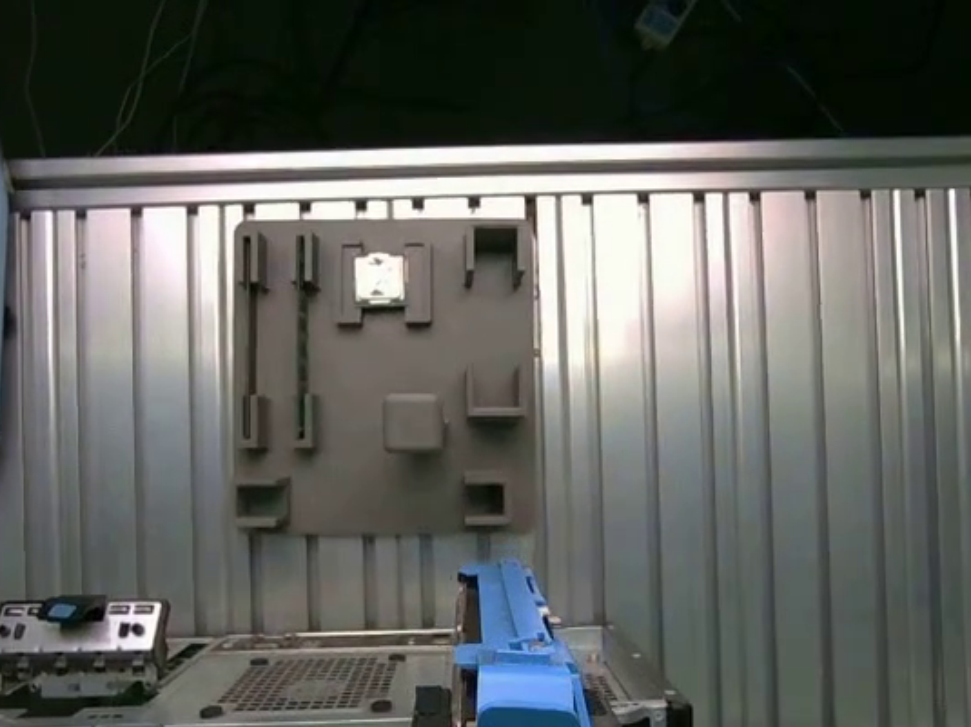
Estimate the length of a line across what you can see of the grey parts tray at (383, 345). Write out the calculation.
Real size ≈ 21.4 cm
Opposite edges: (382, 222), (386, 534)
Size in pixels = √((386 − 382)² + (534 − 222)²) = 312 px
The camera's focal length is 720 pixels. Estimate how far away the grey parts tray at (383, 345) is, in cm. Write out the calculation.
Depth = focal length × real size / size in pixels = 720 × 21.4 / 312 = 49.4 cm
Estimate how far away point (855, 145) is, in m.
0.503
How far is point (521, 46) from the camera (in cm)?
133.6
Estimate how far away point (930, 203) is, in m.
0.505
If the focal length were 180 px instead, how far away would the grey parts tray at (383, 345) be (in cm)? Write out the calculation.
Depth = focal length × real size / size in pixels = 180 × 21.4 / 312 = 12.3 cm
